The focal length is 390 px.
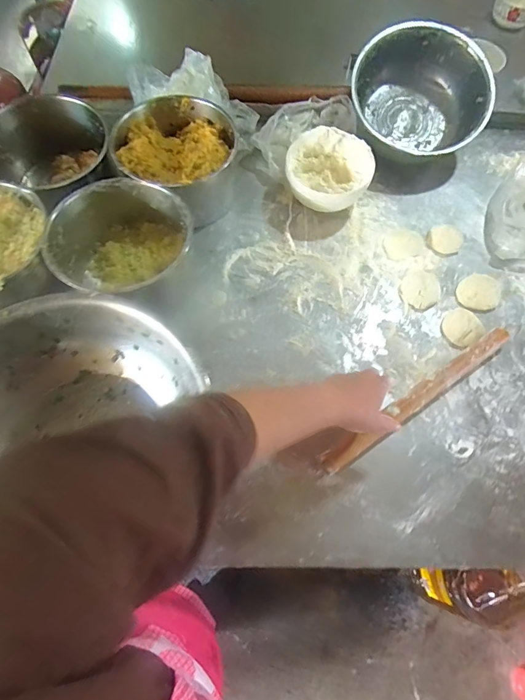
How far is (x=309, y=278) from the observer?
69.5cm

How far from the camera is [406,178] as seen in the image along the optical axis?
2.620ft

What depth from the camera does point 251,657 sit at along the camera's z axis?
3.512 feet

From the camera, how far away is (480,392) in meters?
0.616

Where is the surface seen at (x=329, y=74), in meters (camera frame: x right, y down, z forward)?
(0.230, -0.948, 1.338)

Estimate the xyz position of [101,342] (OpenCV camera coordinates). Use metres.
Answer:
(-0.245, -0.012, 0.591)

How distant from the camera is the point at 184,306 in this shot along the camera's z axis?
65.5cm

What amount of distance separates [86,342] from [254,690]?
3.472 ft

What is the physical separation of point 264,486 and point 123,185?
1.695 ft

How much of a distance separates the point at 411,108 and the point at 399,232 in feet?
1.071

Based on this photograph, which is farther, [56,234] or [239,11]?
[239,11]

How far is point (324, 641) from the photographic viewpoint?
1106 mm

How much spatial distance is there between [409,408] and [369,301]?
0.203 metres

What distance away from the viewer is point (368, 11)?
1235 mm

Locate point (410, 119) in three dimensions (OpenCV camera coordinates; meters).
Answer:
(0.317, -0.494, 0.833)

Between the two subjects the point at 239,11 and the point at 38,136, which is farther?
the point at 239,11

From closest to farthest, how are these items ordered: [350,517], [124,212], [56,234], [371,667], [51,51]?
1. [350,517]
2. [56,234]
3. [124,212]
4. [371,667]
5. [51,51]

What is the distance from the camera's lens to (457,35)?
2.487 ft

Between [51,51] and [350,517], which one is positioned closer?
[350,517]

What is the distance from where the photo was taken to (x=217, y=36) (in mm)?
1148

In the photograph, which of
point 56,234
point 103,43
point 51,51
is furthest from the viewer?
point 103,43

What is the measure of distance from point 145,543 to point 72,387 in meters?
0.411

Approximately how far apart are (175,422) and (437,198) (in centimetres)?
71.5
